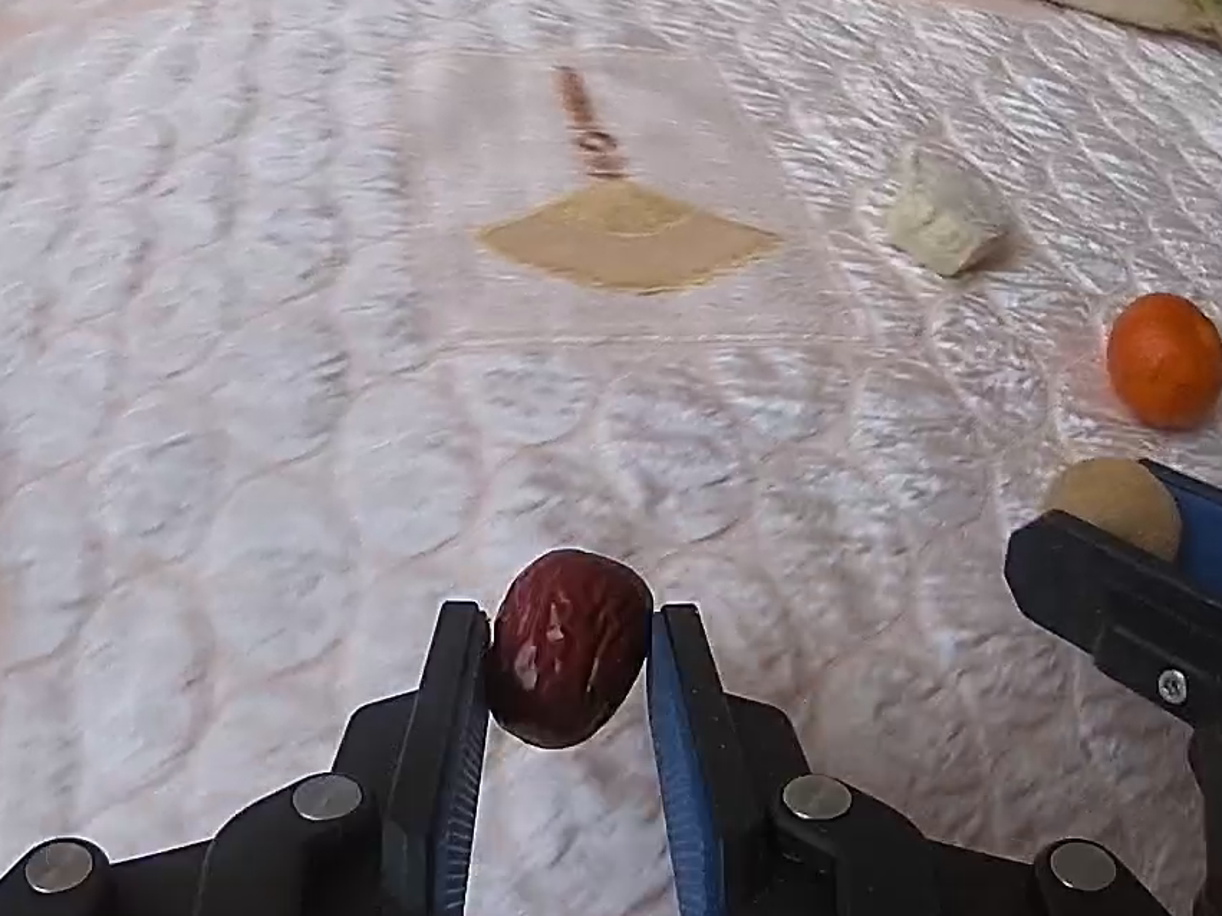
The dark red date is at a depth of 11.2cm.
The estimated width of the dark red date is 2.1cm.
